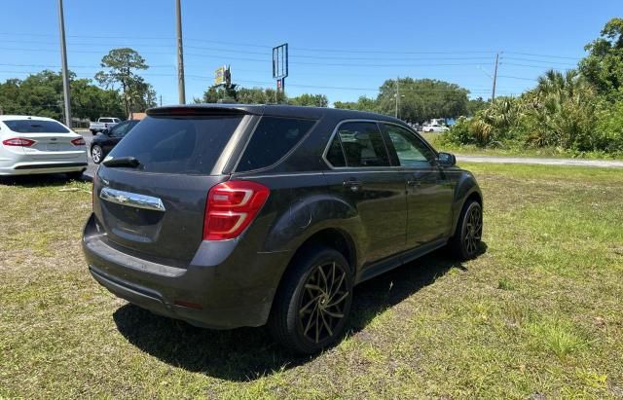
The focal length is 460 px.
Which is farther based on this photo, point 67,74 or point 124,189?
point 67,74

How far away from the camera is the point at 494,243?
6109 millimetres

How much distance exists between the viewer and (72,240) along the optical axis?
5.79m

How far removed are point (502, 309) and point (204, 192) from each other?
2.77 metres

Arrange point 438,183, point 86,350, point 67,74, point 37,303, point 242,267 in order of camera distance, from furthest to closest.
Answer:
point 67,74
point 438,183
point 37,303
point 86,350
point 242,267

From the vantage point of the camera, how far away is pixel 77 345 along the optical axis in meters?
3.21

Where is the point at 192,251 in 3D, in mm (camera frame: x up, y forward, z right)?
(-298, 2635, -689)

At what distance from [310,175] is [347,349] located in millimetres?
1262

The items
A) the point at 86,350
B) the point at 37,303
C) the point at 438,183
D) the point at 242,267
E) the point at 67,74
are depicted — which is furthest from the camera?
the point at 67,74

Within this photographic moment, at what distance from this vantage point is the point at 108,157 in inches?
135

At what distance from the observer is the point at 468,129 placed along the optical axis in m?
28.8

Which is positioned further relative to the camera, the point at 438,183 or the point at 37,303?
the point at 438,183

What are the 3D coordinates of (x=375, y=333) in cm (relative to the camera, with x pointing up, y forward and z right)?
(-102, 348, 49)

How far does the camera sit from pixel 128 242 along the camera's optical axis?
2965 mm

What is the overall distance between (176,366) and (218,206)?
1180 millimetres

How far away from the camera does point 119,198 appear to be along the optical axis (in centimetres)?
302

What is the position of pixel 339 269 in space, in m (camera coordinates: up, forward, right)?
(-0.49, 3.24, 0.20)

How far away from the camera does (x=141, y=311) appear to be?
12.4 feet

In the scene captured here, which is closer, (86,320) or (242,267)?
(242,267)

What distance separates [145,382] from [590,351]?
3.01 metres

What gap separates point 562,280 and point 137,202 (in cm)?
416

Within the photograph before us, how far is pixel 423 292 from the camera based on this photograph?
14.2 feet

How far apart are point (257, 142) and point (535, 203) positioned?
316 inches
